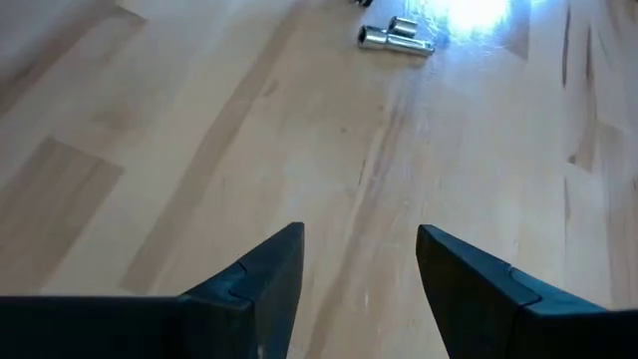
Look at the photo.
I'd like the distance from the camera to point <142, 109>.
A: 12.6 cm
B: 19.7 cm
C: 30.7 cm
B
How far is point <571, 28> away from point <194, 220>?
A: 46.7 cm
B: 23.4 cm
A
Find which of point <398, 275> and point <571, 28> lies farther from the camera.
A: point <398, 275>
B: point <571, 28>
B
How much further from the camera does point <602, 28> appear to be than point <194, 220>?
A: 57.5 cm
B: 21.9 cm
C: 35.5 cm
B
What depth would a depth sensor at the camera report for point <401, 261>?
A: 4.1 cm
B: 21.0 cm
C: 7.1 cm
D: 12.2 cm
B
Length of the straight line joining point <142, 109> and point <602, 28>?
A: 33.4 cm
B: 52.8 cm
B
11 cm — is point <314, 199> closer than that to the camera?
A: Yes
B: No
B
